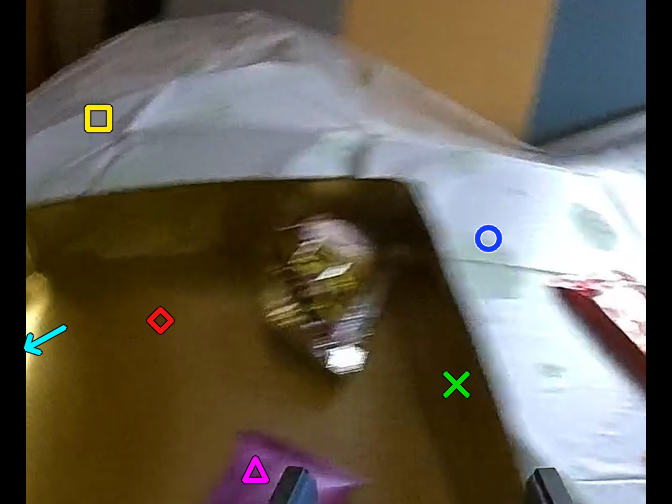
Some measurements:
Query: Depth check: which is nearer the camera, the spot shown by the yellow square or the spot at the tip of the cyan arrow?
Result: the spot at the tip of the cyan arrow
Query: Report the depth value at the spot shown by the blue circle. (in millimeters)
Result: 366 millimetres
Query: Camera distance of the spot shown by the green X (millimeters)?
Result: 234 millimetres
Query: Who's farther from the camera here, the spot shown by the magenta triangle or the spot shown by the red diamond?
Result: the spot shown by the red diamond
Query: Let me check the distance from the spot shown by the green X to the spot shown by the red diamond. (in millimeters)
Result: 169 millimetres
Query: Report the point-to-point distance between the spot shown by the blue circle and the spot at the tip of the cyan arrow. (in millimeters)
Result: 318 millimetres
